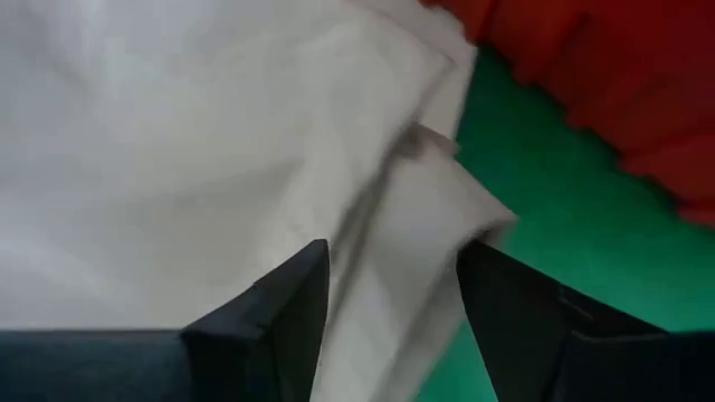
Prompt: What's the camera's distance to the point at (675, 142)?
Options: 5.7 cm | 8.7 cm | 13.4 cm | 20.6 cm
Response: 13.4 cm

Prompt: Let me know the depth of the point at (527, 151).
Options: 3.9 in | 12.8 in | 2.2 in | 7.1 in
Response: 7.1 in

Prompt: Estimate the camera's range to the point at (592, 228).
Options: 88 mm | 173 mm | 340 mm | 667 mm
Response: 173 mm

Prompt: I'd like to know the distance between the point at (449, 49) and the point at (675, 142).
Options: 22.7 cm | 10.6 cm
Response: 10.6 cm

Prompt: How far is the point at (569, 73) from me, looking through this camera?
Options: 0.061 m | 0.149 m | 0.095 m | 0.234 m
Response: 0.149 m

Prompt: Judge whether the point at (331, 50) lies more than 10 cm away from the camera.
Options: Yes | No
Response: Yes

